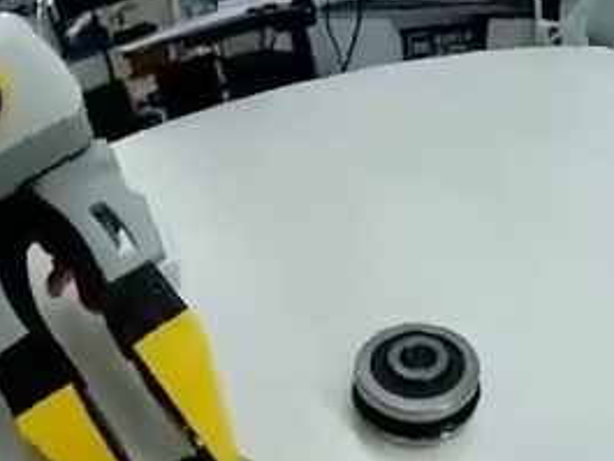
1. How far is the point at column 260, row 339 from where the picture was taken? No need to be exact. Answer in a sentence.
The depth at the point at column 260, row 339 is 20 cm.
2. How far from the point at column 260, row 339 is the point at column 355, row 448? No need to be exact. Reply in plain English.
Straight-line distance, the point at column 355, row 448 to the point at column 260, row 339: 7 cm.
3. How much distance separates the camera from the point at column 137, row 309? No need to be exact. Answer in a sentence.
Relative to the camera, the point at column 137, row 309 sits at a depth of 14 cm.
